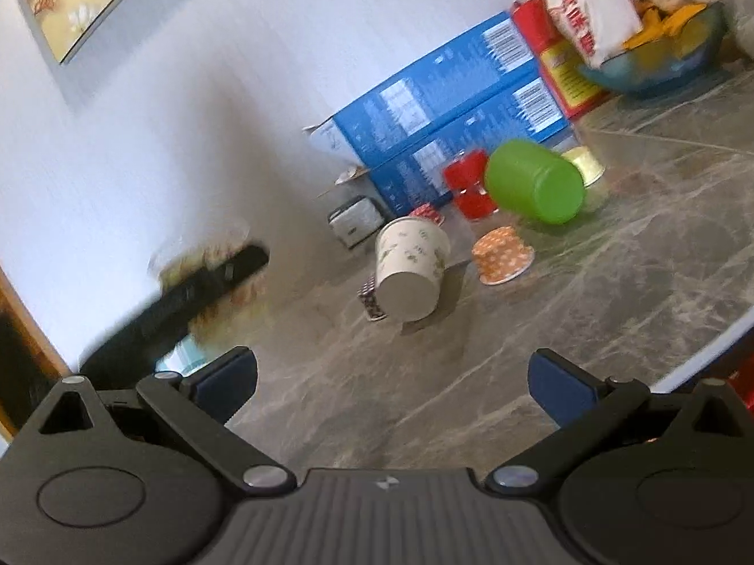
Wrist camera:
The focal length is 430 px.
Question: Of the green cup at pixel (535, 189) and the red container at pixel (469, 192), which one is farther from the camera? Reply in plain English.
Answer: The red container is further away.

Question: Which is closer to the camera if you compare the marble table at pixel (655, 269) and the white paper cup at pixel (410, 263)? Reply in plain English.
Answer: The marble table is in front.

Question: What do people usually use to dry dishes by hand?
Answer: A dish towel

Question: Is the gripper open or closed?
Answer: The gripper is open, with its two fingers well apart.

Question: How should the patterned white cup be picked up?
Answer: Grip it gently around the sides so its thin wall doesn't get crushed.

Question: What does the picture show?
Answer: A gripper is over a grey marbled surface with several cups, blue boxes and a filled bowl near a pale wall.

